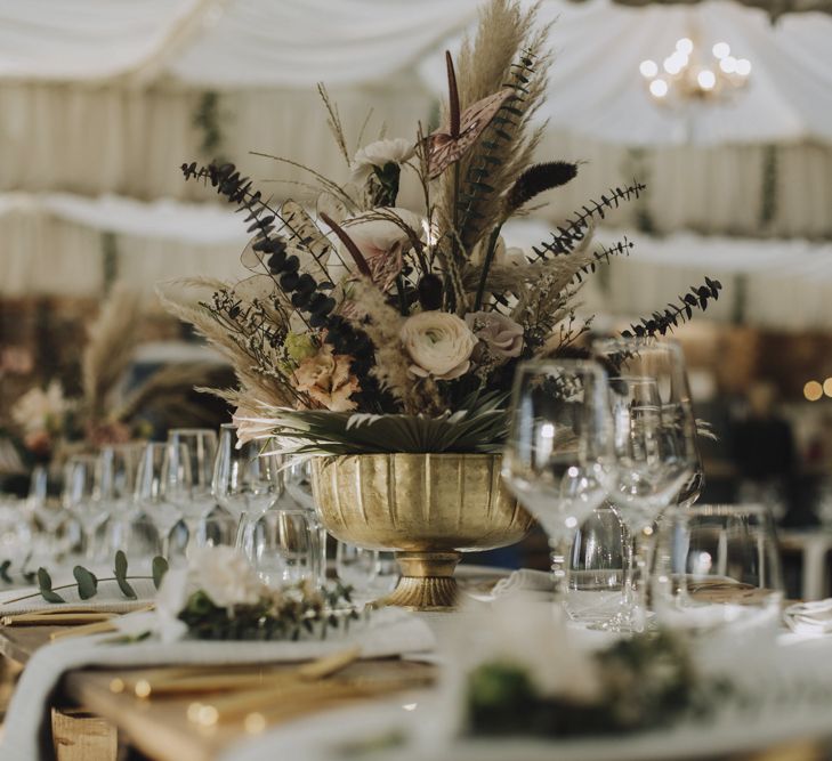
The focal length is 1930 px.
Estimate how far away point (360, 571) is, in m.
2.340
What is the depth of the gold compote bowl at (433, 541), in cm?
192.9
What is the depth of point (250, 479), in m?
2.099
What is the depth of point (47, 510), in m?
3.086
